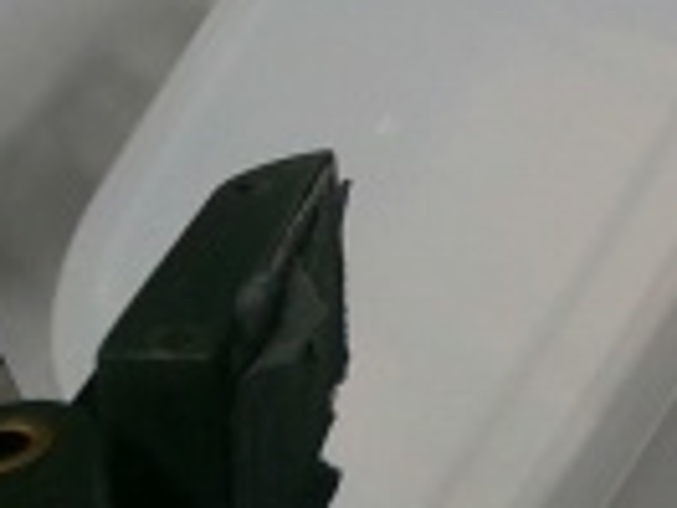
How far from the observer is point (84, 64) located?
1.205 feet

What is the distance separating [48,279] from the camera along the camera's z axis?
33.2 cm

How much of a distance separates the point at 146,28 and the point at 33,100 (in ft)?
0.178

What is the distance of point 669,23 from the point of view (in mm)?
123

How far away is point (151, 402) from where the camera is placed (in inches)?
3.10

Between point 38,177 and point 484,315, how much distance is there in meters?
0.255

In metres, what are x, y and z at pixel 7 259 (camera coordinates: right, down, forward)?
(-0.095, 0.001, 0.352)

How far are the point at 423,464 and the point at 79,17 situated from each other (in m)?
0.291

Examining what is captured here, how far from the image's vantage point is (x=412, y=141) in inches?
5.83

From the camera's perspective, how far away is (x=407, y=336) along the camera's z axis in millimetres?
137

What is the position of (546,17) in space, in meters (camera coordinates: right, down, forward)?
(0.026, -0.030, 0.138)

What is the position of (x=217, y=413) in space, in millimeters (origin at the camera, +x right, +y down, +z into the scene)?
(-8, 11, 78)

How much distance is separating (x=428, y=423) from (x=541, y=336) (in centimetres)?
1.7

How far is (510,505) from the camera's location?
11.8cm

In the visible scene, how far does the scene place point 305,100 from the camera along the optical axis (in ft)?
0.548

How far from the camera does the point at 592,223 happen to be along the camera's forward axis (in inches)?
4.82
